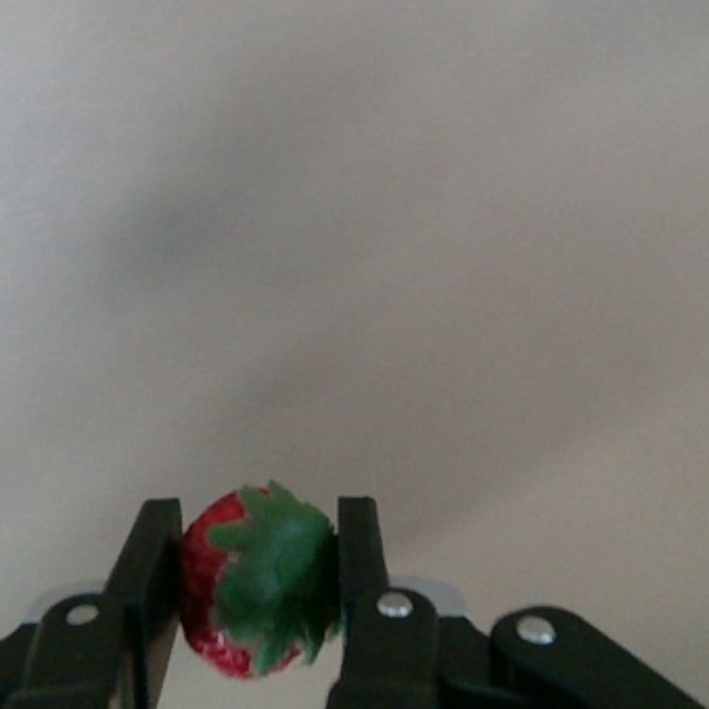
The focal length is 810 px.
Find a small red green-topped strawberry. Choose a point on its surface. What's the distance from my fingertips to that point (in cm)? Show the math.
Where the fingertips would meet: at (259, 536), depth: about 16.4 cm
Small red green-topped strawberry: at (258, 553), depth: about 13.6 cm
Forward = object depth - fingertip depth = 13.6 - 16.4 = -2.8 cm
Right of the fingertips: about 0.2 cm
Down from the fingertips: about -0.7 cm
Total distance = sqrt(forward^2 + right^2 + down^2) = sqrt((-2.8)^2 + 0.2^2 + (-0.7)^2) = 2.9 cm
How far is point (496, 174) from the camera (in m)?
0.313
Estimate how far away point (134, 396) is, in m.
0.370
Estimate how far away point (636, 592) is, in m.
0.407
